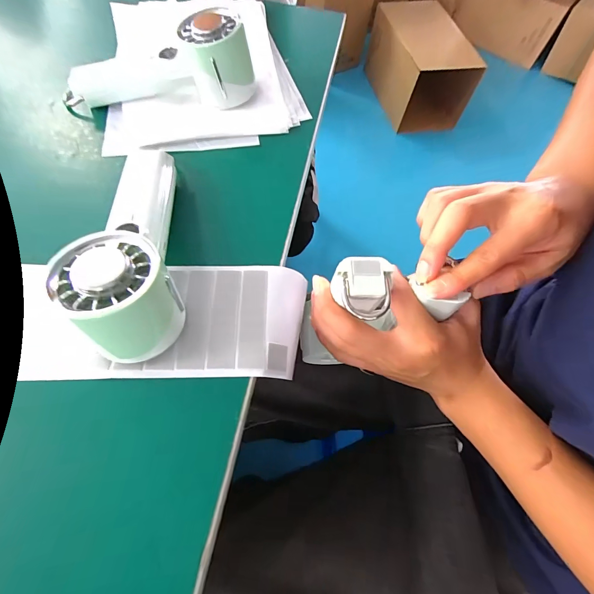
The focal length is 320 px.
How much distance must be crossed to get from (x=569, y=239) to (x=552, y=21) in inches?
81.02

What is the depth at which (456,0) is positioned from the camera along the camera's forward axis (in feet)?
5.373

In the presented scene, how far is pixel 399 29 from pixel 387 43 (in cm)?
7.4

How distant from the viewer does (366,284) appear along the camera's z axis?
0.720 ft

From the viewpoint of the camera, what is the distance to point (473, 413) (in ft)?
0.894

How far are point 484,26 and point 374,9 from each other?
58.6cm

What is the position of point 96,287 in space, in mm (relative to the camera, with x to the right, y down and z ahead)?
(-109, -5, 176)

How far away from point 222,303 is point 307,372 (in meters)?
0.131

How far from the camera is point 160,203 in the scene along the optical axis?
267 millimetres

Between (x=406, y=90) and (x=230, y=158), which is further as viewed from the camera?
(x=406, y=90)

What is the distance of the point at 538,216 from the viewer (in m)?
0.210

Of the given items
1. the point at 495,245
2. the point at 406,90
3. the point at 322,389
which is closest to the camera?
the point at 495,245

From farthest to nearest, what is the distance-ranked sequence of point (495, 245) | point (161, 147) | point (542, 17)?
point (542, 17) → point (161, 147) → point (495, 245)

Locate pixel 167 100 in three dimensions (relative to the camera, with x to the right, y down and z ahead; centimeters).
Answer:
(-13.6, -20.5, 33.7)

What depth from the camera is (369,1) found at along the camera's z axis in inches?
55.48

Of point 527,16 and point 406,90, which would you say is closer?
point 406,90

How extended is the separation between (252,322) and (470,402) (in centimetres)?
19.8

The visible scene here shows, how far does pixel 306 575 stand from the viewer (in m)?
0.311

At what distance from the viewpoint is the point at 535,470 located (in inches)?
9.82

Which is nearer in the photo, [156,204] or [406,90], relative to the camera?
[156,204]

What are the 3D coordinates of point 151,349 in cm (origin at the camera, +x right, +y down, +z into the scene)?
(-9.8, 3.5, 21.7)

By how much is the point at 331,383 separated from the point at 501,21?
2115 millimetres

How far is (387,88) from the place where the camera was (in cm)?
137.6
